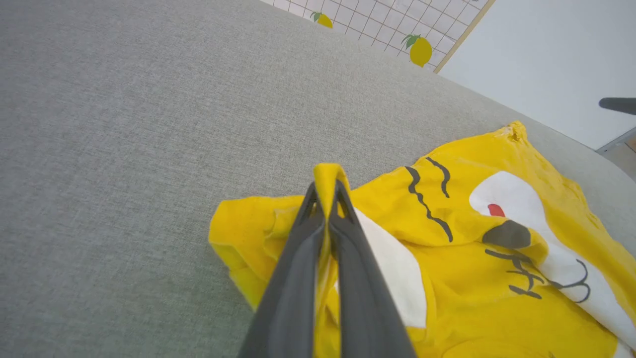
- Need depth of pixel (328, 23) from the camera. I need it in inches.
- 31.6 inches.
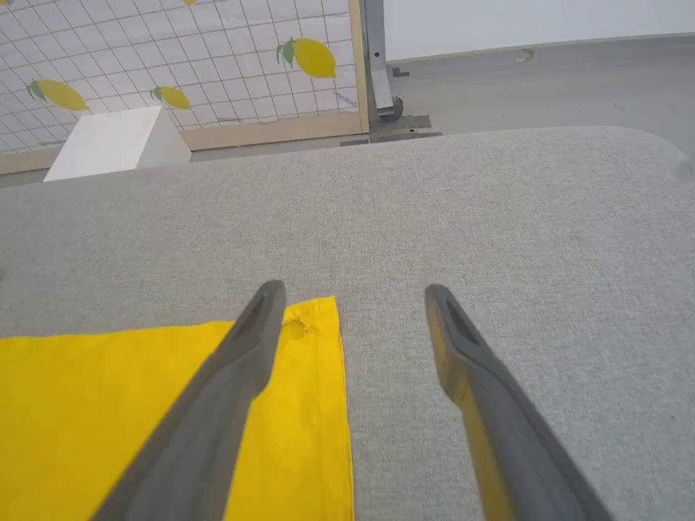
- Need depth of pixel (644, 53) from the camera. I need it in inches.
- 37.9 inches.
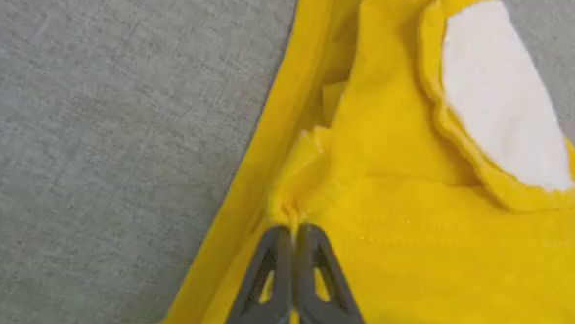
- Need depth of pixel (555, 276) from the camera. I need it in inches.
- 6.4 inches.
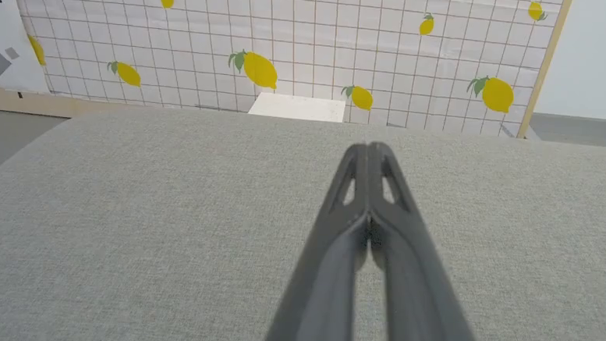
- Need depth of pixel (174, 0) from the camera. I need it in inches.
- 35.4 inches.
